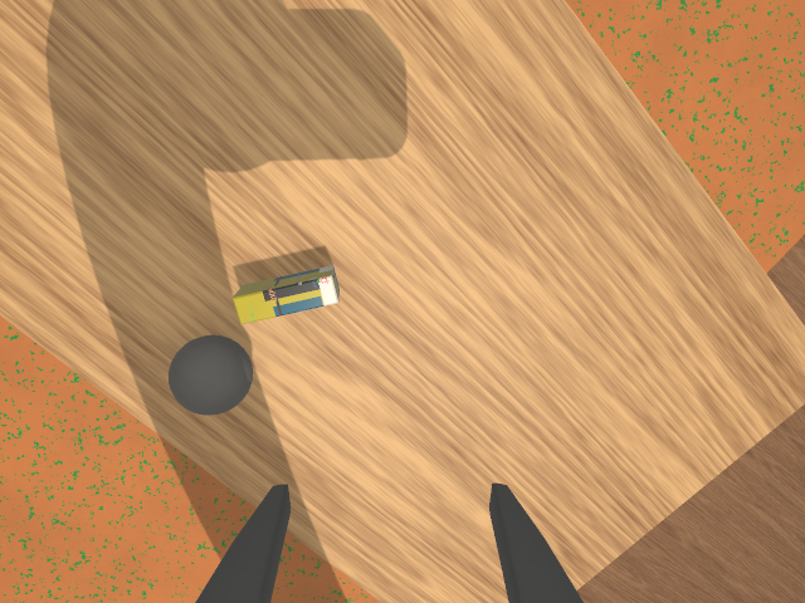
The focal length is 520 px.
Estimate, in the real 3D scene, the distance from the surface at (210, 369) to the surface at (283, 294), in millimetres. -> 52
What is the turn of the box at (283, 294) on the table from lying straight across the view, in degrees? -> 12
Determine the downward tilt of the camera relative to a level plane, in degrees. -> 74
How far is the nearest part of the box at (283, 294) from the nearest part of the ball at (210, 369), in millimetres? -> 14
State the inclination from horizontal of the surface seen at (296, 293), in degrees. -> 0
